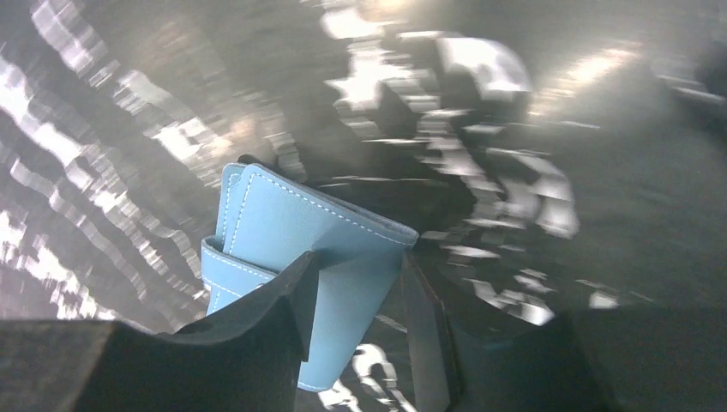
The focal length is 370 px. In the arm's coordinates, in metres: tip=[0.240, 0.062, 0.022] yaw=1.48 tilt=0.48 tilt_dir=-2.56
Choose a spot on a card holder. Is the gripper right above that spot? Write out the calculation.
Card holder: pixel (281, 221)
Spot straight below the gripper: (359, 257)
Offset right in the picture: about -0.028 m
Offset up in the picture: about 0.018 m
Picture right, in the arm's axes = (cos(yaw), sin(yaw)) = (cos(1.48), sin(1.48)) = (0.091, 0.996)
Picture up, in the arm's axes = (-sin(yaw), cos(yaw)) = (-0.996, 0.091)
Move = offset right * picture right + offset up * picture up = -0.028 * (0.091, 0.996) + 0.018 * (-0.996, 0.091) = (-0.020, -0.026) m
Target = tip + move = (0.240, 0.062) + (-0.020, -0.026) = (0.220, 0.036) m
Length of the move = sqrt((-0.020)^2 + (-0.026)^2) = 0.033 m
Lined up (within 0.02 m)? 0.033 >= 0.02, so no
